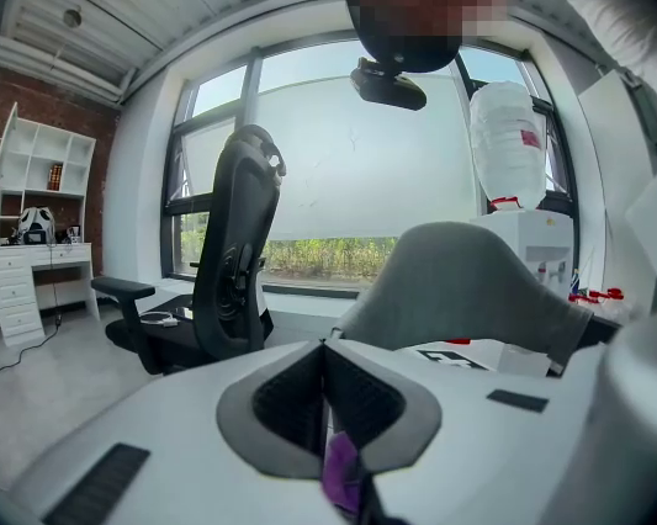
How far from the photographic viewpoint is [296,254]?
1.267 m

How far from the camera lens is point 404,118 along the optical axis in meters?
0.981

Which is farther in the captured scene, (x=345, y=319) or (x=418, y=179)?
(x=418, y=179)

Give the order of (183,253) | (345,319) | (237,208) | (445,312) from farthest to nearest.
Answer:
1. (183,253)
2. (237,208)
3. (445,312)
4. (345,319)

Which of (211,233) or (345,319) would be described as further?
(211,233)

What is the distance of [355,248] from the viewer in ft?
3.860

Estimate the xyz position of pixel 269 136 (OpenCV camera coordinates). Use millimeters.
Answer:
(-209, -449, 554)

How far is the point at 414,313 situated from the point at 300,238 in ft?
3.195

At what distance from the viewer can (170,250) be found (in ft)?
4.866

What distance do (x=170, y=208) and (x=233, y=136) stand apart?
151.1cm

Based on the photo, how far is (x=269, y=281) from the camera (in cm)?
131.1

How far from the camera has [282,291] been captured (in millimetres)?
1221

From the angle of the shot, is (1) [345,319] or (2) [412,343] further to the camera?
(2) [412,343]

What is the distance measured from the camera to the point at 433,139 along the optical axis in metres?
0.968

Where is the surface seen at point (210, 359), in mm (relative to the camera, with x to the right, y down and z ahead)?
(-327, 279, 439)

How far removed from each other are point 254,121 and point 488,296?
174.9 centimetres

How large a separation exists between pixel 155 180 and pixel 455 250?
7.205 ft

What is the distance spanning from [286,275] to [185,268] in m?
1.115

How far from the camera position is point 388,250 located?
1136 mm

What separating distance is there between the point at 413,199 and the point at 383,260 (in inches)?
16.82

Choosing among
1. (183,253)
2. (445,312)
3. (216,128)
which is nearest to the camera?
(445,312)

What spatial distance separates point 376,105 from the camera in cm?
100.2

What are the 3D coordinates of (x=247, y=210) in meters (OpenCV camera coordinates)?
(-0.268, -0.171, 0.562)
